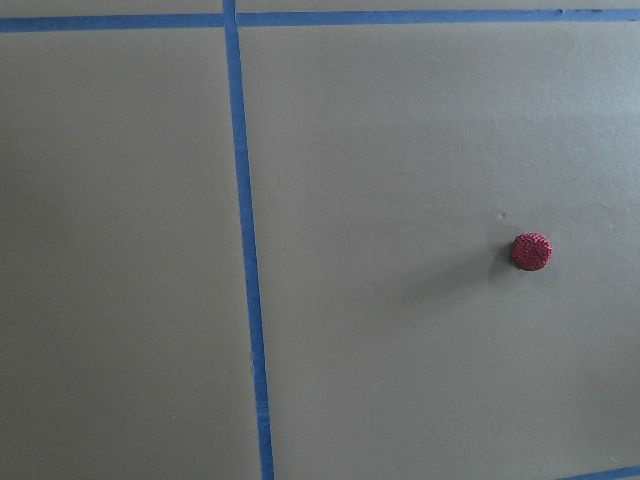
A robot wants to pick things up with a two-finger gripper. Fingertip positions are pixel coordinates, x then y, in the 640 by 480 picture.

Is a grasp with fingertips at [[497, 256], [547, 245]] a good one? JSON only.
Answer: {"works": true}

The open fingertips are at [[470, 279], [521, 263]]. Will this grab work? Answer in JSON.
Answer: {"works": false, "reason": "finger_hits_object"}

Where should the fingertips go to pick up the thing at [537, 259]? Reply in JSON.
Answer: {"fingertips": [[497, 267], [548, 235]]}

